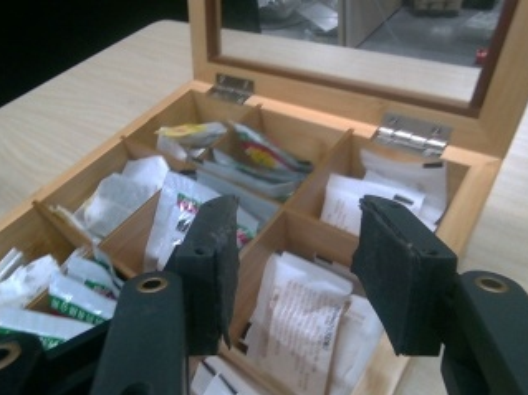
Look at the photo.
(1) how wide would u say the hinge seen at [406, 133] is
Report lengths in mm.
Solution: 18 millimeters.
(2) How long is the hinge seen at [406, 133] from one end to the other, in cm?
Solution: 3.6 centimeters.
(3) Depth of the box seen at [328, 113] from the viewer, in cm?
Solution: 23.1 centimeters.
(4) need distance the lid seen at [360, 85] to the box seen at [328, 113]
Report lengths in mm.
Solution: 26 millimeters.
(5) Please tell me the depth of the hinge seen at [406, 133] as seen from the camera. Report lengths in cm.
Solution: 20.5 centimeters.
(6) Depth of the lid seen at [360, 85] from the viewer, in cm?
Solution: 21.7 centimeters.
